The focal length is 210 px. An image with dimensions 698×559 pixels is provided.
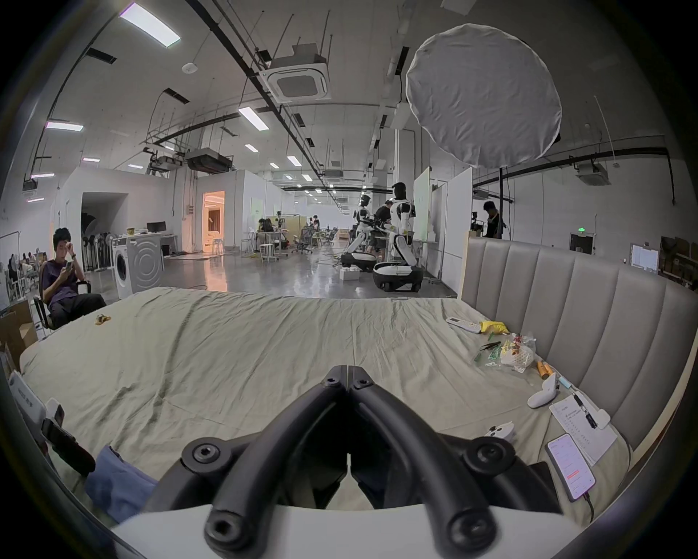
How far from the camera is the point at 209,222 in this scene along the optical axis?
20.477ft

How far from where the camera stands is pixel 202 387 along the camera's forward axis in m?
0.35

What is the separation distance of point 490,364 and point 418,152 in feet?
21.40

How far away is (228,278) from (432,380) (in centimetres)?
386.9

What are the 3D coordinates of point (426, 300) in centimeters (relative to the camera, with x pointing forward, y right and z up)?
(102.0, 40.3, -10.6)

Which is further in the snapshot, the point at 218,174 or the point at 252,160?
the point at 252,160

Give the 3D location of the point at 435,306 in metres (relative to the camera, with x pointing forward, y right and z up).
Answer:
(0.937, 0.417, -0.127)

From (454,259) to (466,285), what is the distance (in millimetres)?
2076

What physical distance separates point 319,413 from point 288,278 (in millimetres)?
3635

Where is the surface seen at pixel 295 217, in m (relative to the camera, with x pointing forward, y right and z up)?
(6.604, -1.829, 2.118)

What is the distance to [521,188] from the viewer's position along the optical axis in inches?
196.21

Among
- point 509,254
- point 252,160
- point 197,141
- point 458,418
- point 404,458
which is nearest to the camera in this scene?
point 404,458

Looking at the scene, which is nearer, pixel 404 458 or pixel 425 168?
pixel 404 458

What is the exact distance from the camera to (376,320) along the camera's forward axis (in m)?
0.79

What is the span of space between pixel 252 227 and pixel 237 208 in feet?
2.83

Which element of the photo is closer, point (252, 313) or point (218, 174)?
point (252, 313)

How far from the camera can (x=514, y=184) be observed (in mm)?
5345

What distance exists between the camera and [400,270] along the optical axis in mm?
2786

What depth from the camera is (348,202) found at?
6.98 m

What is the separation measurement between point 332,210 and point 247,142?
4189 mm

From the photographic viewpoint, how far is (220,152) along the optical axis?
5.56 metres

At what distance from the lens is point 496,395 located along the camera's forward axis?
1.159 feet

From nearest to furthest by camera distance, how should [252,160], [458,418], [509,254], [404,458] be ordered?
[404,458] → [458,418] → [509,254] → [252,160]
